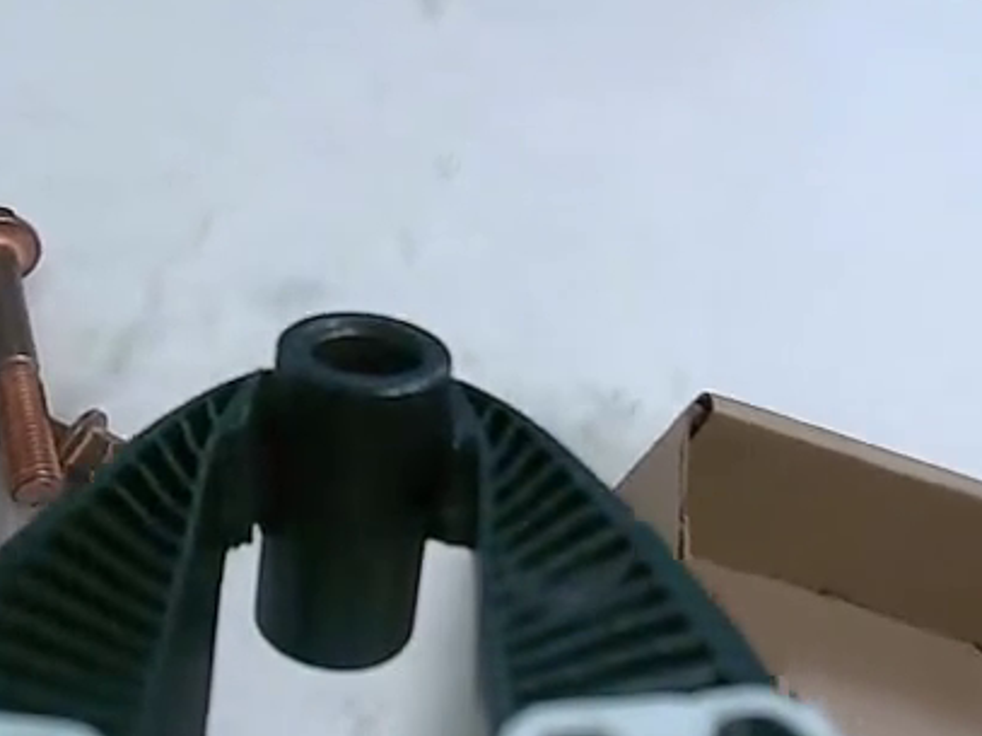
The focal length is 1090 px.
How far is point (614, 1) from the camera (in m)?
0.41
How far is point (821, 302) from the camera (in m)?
0.33
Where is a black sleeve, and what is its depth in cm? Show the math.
Location: (360, 481)
Opposite edges: (366, 314), (366, 667)
Size in pixels = 667 - 314 = 353 px
Actual size ≈ 4.2 cm
Distance = focal length * actual size / size in pixels = 1090 * 4.2 / 353 = 13.0 cm
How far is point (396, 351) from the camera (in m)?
0.13
